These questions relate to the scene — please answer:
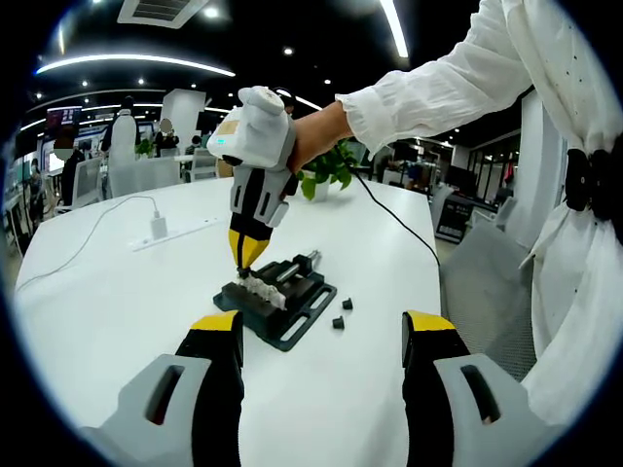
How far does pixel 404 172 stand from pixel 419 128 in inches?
173.39

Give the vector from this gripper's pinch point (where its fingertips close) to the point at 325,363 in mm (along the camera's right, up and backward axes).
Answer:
(3, -102, -87)

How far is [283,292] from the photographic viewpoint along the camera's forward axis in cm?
25.7

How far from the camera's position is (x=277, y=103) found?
0.156 meters

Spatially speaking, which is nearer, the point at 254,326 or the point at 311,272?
the point at 254,326

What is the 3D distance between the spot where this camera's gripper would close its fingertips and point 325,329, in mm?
162

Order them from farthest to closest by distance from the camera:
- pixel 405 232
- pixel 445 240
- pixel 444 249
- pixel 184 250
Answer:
1. pixel 445 240
2. pixel 444 249
3. pixel 405 232
4. pixel 184 250

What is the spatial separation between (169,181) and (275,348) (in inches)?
48.85

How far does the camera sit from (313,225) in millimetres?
628

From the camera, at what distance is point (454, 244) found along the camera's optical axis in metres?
2.522

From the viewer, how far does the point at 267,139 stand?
0.172m

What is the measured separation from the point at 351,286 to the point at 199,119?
14.785 ft

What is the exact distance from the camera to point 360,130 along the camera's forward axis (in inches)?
8.72

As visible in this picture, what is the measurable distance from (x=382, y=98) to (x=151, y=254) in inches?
19.44

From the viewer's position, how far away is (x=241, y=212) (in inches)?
9.18

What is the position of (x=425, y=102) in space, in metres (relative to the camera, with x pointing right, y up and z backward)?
(0.123, 0.144, -0.184)

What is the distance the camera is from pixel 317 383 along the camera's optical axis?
0.571ft

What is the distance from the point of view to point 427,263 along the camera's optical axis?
48.3 cm

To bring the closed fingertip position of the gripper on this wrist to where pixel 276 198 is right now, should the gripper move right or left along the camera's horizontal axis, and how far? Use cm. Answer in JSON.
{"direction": "left", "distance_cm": 4.9}

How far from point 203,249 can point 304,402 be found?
362 mm

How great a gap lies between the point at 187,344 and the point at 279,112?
7.11 inches

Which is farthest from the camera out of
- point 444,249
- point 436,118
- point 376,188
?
point 444,249

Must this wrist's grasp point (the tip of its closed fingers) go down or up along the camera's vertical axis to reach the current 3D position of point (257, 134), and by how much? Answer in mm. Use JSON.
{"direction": "up", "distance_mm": 140}

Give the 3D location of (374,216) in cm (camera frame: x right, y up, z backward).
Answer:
(22.0, 4.1, -81.6)

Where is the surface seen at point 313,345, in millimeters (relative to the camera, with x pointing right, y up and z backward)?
(-8, -149, -226)

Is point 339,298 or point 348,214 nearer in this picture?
point 339,298

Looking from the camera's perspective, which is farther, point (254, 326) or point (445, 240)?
point (445, 240)
